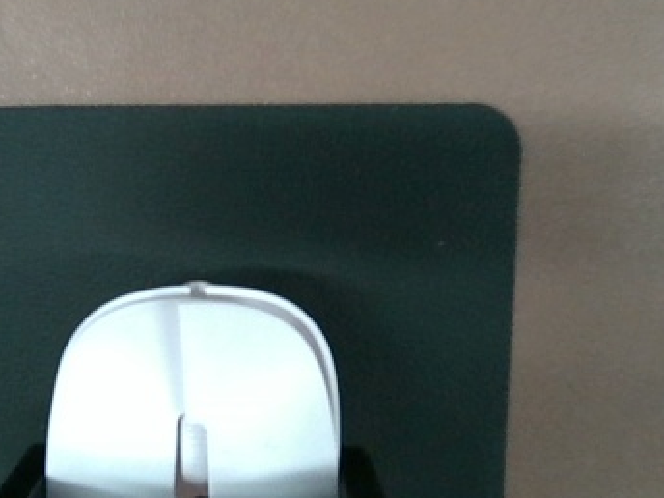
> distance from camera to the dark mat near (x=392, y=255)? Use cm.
About 18.0cm
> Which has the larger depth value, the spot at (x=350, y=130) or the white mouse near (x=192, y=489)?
The spot at (x=350, y=130)
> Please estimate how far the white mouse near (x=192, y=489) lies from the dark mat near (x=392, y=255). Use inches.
About 2.9in
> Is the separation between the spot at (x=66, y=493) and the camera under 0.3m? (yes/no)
Yes
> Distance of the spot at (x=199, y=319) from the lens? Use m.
About 0.133m
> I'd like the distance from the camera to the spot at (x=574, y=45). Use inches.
About 7.0in
